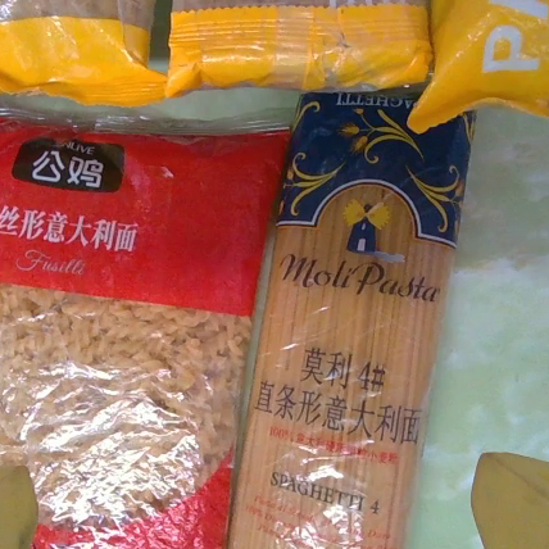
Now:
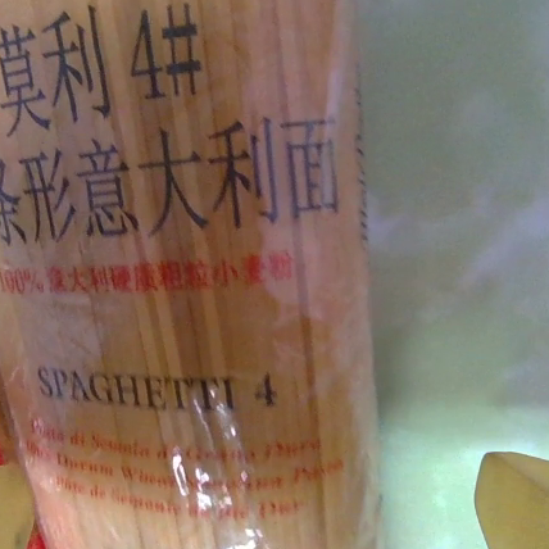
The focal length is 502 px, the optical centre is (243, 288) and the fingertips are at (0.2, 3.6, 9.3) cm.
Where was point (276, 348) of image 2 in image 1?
[383, 490]
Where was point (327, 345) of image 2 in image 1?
[401, 495]
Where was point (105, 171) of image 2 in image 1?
[337, 406]
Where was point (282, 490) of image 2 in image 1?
out of view
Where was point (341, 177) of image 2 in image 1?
[420, 431]
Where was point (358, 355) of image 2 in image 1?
[411, 504]
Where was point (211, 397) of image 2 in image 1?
[353, 503]
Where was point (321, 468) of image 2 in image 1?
out of view
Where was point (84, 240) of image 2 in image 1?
[319, 427]
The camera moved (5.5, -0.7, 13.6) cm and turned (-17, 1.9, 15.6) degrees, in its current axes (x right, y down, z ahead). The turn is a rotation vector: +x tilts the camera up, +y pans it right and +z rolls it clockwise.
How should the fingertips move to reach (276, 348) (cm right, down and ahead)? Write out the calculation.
In image 1: (383, 490)
Lens distortion: small
Corrected for the turn = (383, 490) rotated by (17, -1.9, -15.6) degrees = (384, 293)
Shift in x = 384 − 276 = 108 px
Pixels from centre = 384 − 243 = 141 px
Depth = (focal length × move right − pixels from centre × move ahead) ÷ shift = (502 × 5.5 − 141 × 13.6) ÷ 108 = (2761 − 1917.6) ÷ 108 = 843.4 ÷ 108 = 7.8 cm
Right of the camera = (x − centre x) × depth ÷ focal length = (276 − 243) × 7.8 ÷ 502 = 0.5 cm
Down from the camera = (y − centre y) × depth ÷ focal length = (348 − 288) × 7.8 ÷ 502 = 0.9 cm
From the fingertips = (right, down, depth) − fingertips = (0.5, 0.9, 7.8) − (0.2, 3.6, 9.3) = (0.3, -2.7, -1.5) cm
Between the fingers? no
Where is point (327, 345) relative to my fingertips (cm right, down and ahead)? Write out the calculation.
In image 1: (401, 495)
Lens distortion: small
Corrected for the turn = (401, 495) rotated by (17, -1.9, -15.6) degrees = (401, 293)
Shift in x = 401 − 327 = 74 px
Pixels from centre = 401 − 243 = 158 px
Depth = (focal length × move right − pixels from centre × move ahead) ÷ shift = (502 × 5.5 − 158 × 13.6) ÷ 74 = (2761 − 2148.8) ÷ 74 = 612.2 ÷ 74 = 8.3 cm
Right of the camera = (x − centre x) × depth ÷ focal length = (327 − 243) × 8.3 ÷ 502 = 1.4 cm
Down from the camera = (y − centre y) × depth ÷ focal length = (345 − 288) × 8.3 ÷ 502 = 0.9 cm
From the fingertips = (right, down, depth) − fingertips = (1.4, 0.9, 8.3) − (0.2, 3.6, 9.3) = (1.2, -2.7, -1.0) cm
Between the fingers? no
